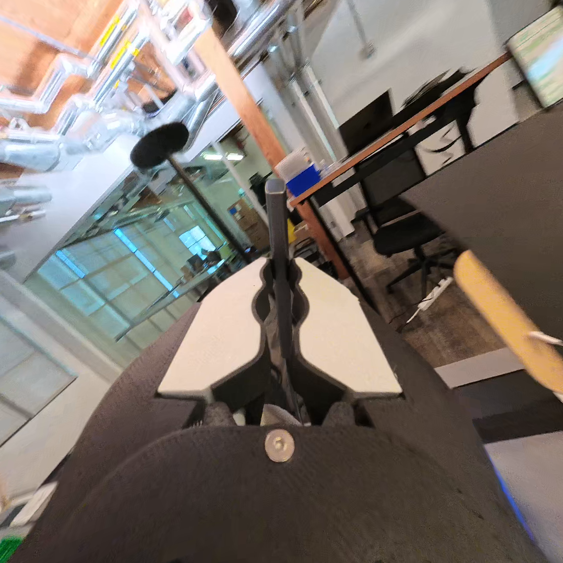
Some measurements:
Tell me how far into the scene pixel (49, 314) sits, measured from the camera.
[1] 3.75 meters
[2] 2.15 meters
1

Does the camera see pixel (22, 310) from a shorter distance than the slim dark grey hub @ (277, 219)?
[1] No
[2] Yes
1

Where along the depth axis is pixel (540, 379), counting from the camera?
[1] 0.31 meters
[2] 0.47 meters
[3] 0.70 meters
1

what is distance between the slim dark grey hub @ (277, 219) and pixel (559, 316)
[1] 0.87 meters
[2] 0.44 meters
2

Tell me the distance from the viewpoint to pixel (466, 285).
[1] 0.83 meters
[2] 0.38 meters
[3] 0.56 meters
2

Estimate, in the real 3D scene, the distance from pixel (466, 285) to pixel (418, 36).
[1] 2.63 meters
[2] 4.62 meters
2

